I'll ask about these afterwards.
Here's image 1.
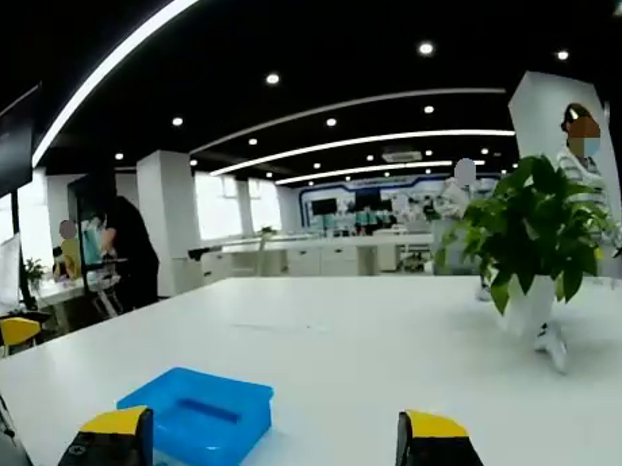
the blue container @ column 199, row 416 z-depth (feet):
1.0
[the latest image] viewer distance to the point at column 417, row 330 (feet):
1.8
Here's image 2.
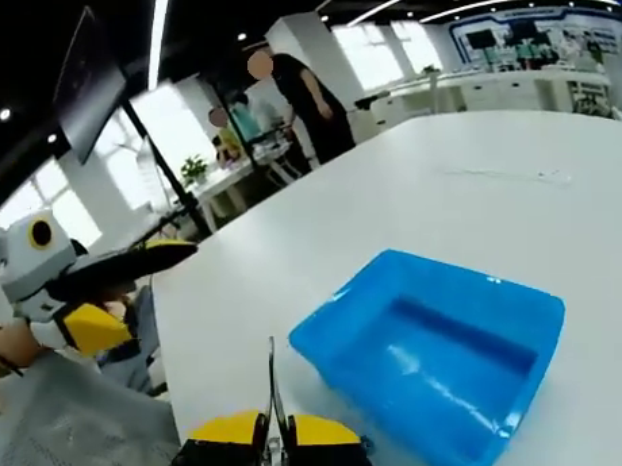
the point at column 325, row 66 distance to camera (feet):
11.4
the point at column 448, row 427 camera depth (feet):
0.4
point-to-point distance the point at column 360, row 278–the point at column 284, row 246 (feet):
0.9
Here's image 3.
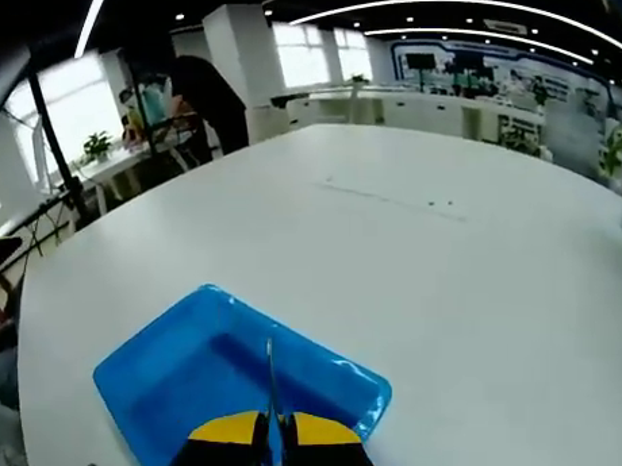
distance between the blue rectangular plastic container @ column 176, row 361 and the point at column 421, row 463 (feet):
0.7
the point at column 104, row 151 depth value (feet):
7.5
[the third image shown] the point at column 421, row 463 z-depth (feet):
0.4
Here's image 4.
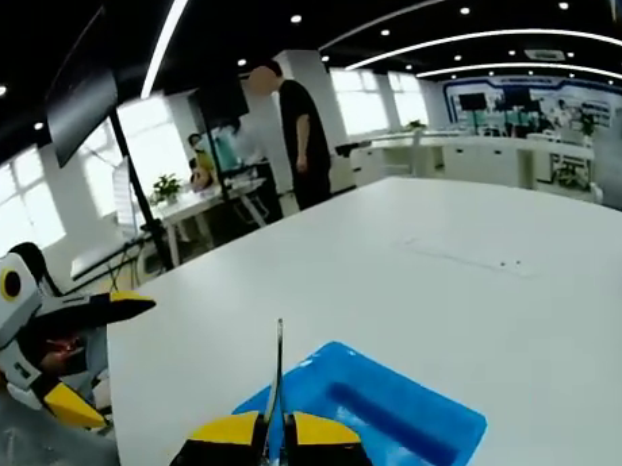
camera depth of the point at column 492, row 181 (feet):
6.8
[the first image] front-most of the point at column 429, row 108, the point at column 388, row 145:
point at column 429, row 108
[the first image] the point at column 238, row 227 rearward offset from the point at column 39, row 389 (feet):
16.5
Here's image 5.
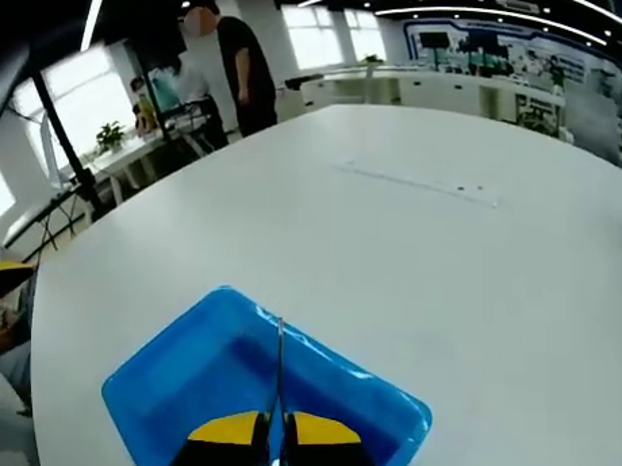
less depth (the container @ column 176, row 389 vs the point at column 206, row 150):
container @ column 176, row 389
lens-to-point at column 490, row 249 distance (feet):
0.8
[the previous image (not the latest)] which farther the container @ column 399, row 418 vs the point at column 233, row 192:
point at column 233, row 192
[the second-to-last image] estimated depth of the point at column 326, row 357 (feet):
0.8
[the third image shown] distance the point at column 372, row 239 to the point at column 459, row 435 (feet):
0.8
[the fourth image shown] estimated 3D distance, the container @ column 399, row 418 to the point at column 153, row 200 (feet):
11.1
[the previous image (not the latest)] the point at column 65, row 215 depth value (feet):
9.4
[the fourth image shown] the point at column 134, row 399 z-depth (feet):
0.9
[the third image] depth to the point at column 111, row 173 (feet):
5.2
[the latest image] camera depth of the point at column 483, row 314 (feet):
0.6
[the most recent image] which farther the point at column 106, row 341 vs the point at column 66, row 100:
point at column 66, row 100
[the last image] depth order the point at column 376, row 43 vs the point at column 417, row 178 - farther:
point at column 376, row 43
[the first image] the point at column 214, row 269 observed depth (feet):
10.9
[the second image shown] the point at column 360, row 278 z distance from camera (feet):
0.8
